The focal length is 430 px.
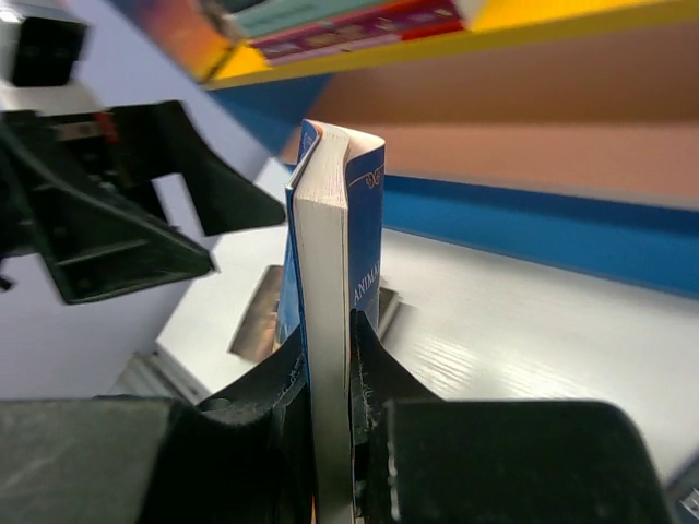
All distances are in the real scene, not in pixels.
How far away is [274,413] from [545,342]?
383 millimetres

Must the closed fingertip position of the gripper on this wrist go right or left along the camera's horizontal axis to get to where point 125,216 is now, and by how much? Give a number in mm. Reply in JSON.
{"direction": "left", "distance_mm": 109}

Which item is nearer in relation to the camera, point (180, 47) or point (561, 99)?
point (561, 99)

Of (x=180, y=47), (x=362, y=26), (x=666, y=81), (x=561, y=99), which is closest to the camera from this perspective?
(x=362, y=26)

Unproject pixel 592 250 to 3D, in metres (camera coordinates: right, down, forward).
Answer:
(0.225, -0.013, 0.399)

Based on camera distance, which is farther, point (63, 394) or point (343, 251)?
point (63, 394)

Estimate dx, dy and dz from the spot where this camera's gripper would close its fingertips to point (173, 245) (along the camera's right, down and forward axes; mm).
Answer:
(-85, -29, 68)

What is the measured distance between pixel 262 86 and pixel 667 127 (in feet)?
1.326

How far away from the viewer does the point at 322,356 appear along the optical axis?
9.3 centimetres

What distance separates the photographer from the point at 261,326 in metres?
0.600

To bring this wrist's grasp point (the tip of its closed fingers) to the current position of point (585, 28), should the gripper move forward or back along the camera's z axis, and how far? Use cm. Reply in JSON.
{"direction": "forward", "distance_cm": 3.6}

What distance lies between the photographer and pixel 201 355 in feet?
2.256

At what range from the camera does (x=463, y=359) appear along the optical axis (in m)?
0.431

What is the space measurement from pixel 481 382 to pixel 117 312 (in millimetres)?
659

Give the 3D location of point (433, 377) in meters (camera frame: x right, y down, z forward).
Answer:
(0.083, 0.115, 0.441)

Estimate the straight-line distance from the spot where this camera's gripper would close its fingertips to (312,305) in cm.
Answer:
5.8

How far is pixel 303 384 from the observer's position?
0.280 feet

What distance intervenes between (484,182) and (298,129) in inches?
11.27

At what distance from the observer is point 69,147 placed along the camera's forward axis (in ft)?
0.806

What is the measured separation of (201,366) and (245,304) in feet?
0.388

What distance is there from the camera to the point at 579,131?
0.306 m

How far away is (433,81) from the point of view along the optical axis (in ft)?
1.419

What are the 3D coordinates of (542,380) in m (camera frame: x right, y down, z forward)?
(0.168, 0.102, 0.378)

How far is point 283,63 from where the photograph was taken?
1.151 feet

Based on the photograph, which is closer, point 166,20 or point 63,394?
point 166,20

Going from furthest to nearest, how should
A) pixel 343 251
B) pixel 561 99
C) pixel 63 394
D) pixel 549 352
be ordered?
pixel 63 394
pixel 549 352
pixel 561 99
pixel 343 251

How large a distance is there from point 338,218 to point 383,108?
16.12 inches
